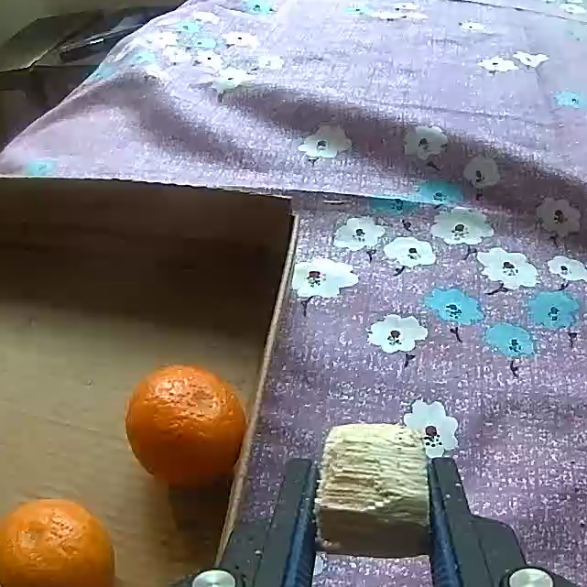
(1) Report the depth value at the orange @ (50, 548).
1: 44.5 centimeters
2: 28.8 centimeters
3: 12.0 centimeters
4: 18.6 centimeters
Solution: 3: 12.0 centimeters
(2) How wide must the gripper open to fit around the pale chunk @ (371, 477)?
Solution: 2.1 centimeters
(3) Quick one: the pale chunk @ (371, 477) or the cardboard tray, which is farther out from the camera?
1: the pale chunk
2: the cardboard tray
Solution: 2: the cardboard tray
